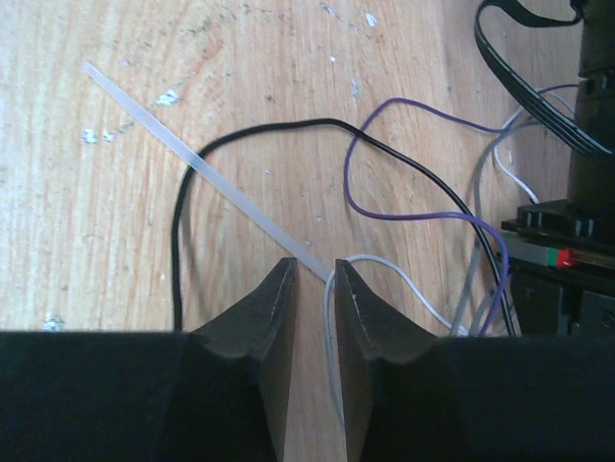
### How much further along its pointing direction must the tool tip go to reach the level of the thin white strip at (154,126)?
3.3 centimetres from the fingertips.

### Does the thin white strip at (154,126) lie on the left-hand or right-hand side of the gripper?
That's left.

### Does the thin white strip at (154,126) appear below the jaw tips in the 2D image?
No.

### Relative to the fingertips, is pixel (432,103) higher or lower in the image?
Pixel (432,103) is higher in the image.

